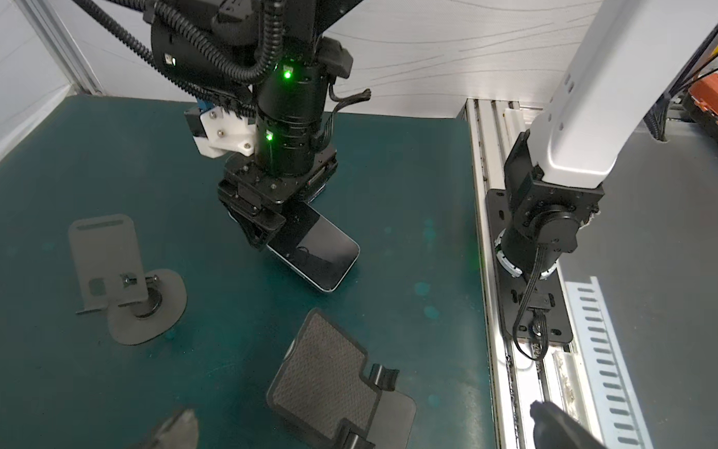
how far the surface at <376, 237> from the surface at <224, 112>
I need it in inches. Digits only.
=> 8.6
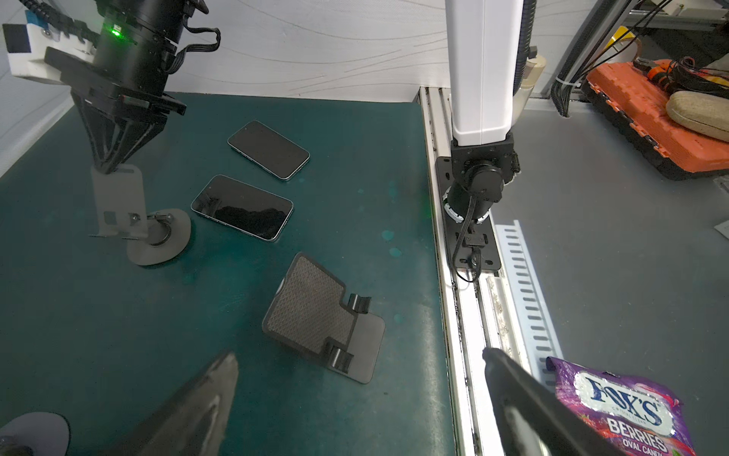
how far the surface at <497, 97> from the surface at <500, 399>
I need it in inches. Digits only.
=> 9.2
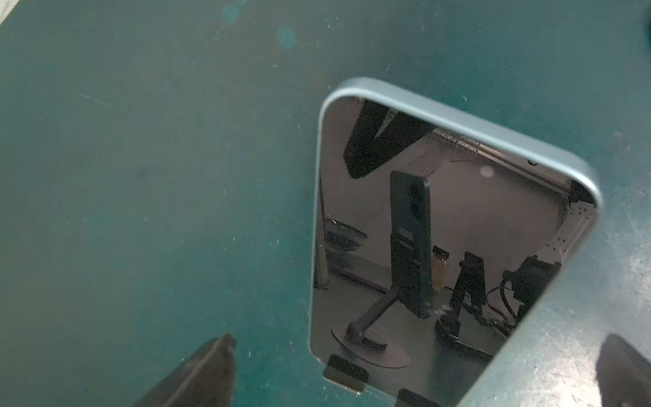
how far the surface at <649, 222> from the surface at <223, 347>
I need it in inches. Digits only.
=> 9.2
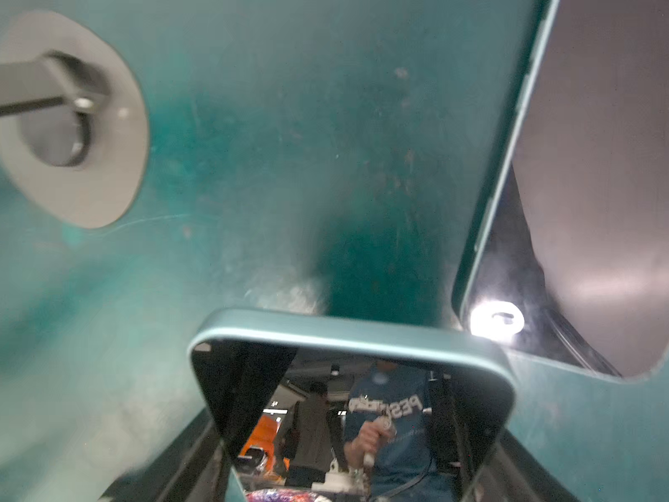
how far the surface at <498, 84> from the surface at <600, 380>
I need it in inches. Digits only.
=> 4.6
